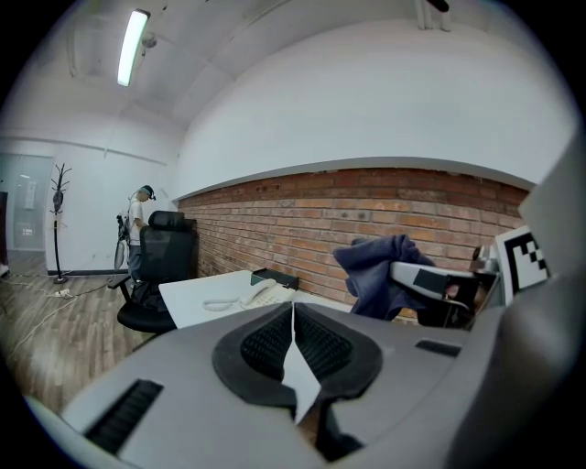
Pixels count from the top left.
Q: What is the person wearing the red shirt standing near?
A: The shirt is white, not red; they're near a black office chair.
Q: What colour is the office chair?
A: Black
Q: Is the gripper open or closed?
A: The gripper looks closed, or very nearly so.
Q: What's the depth of the cloth at (x=377, y=268) in this frame? Measure in inches. Tell me briefly.
A: Around 6.5 in.
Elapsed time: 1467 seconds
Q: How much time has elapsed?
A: 1467 seconds
